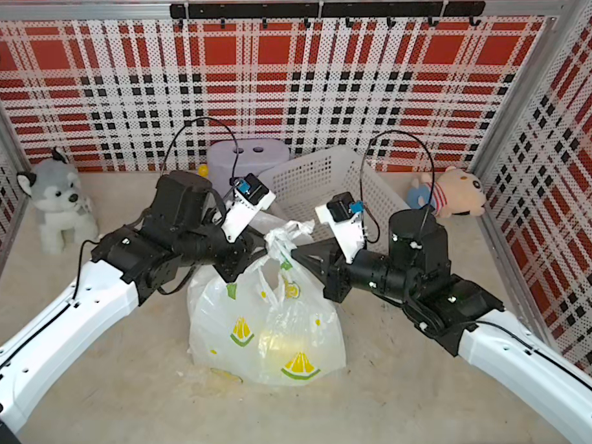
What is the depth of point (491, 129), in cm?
116.4
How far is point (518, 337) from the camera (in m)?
0.513
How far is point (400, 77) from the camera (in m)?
1.075
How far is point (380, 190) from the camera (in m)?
1.080
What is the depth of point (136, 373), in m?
0.914
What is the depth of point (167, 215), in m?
0.572
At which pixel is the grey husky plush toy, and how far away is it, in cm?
(66, 213), 101.4 cm
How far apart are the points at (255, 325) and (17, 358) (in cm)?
46.0
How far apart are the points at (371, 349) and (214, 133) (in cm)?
63.1
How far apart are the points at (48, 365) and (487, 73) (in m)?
1.064
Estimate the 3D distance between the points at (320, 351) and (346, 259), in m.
0.257
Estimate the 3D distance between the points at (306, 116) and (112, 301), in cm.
80.3
